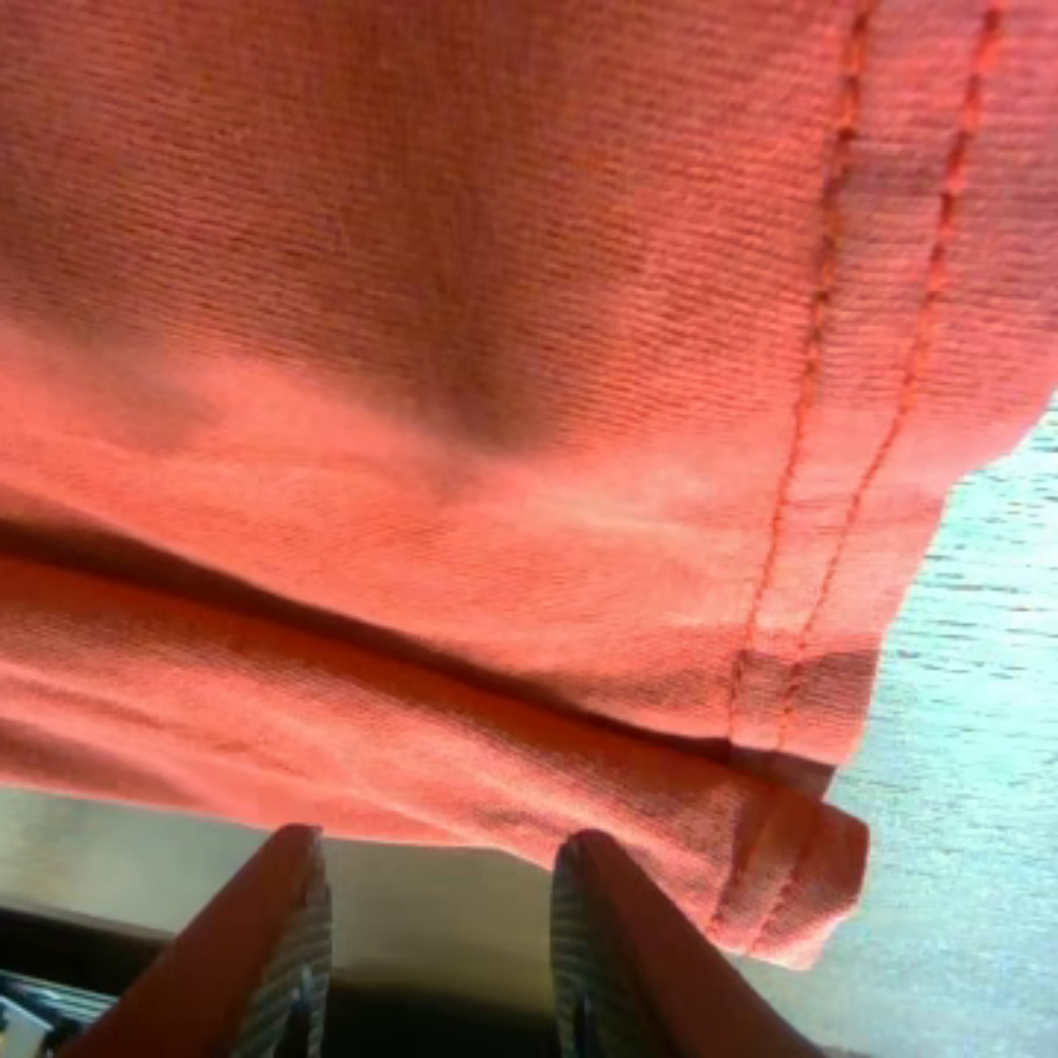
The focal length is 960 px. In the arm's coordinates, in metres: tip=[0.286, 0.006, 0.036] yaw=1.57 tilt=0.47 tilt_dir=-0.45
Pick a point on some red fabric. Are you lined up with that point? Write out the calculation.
Red fabric: at (265, 412)
Where the gripper would land: (503, 590)
Gap right in the picture ≈ -0.027 m
Gap up in the picture ≈ 0.025 m
Picture right, in the arm's axes = (cos(yaw), sin(yaw)) = (cos(1.57), sin(1.57)) = (0.001, 1.000)
Picture up, in the arm's axes = (-sin(yaw), cos(yaw)) = (-1.000, 0.001)
Move = gap right × picture right + gap up × picture up = -0.027 × (0.001, 1.000) + 0.025 × (-1.000, 0.001) = (-0.025, -0.027) m
Target = tip + move = (0.286, 0.006) + (-0.025, -0.027) = (0.261, -0.021) m
Distance to move = √((-0.025)² + (-0.027)²) = 0.037 m
Lined up (within 0.02 m)? 0.037 ≥ 0.02, so no
